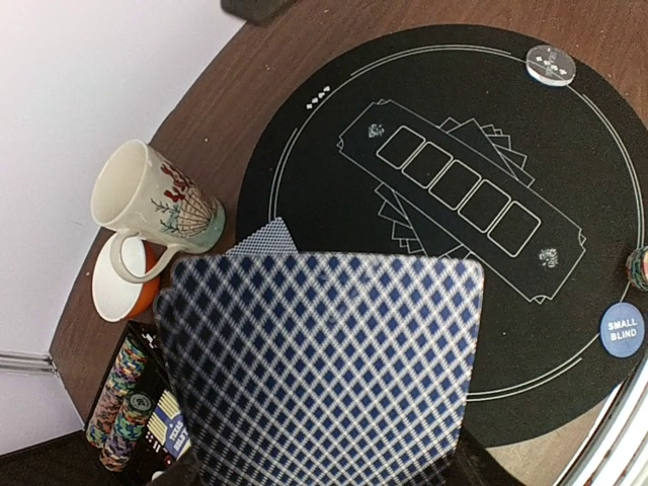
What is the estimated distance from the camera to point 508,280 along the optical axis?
270 millimetres

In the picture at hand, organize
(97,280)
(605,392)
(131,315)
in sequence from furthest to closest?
(97,280), (131,315), (605,392)

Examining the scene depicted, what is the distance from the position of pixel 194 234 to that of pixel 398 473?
337 millimetres

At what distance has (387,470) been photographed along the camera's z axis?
0.07 meters

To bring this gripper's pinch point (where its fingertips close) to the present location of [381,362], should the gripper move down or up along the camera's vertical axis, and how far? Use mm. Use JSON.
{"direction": "up", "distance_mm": 31}

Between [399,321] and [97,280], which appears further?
[97,280]

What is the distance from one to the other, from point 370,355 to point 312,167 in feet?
1.07

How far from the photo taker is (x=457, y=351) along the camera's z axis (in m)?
0.06

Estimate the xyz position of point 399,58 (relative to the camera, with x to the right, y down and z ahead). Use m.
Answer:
(0.081, -0.242, 0.372)

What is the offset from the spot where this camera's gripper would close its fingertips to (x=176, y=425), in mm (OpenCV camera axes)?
(-173, 137, 219)

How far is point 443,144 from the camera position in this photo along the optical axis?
323 mm

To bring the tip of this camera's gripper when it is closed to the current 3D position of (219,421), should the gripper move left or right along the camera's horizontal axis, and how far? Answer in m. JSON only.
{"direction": "left", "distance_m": 0.024}

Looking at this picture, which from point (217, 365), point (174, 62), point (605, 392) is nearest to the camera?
point (217, 365)

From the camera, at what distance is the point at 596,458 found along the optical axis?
199mm

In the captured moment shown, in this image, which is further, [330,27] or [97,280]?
[330,27]

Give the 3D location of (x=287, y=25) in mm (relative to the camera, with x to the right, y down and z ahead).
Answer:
(-76, -370, 468)

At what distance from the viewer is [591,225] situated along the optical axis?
0.830 ft

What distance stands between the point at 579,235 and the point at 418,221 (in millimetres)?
156

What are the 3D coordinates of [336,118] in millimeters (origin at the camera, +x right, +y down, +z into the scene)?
(3, -156, 376)

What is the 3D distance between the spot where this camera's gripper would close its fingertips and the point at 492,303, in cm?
22.4

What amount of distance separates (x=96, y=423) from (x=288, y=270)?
46.7cm

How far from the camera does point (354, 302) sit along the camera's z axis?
0.06 meters

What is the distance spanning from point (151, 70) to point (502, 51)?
51.5 cm

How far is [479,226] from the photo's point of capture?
0.29m

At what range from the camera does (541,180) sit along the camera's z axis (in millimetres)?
280

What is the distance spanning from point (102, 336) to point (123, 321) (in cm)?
5.9

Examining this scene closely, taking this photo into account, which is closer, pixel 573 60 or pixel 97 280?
pixel 573 60
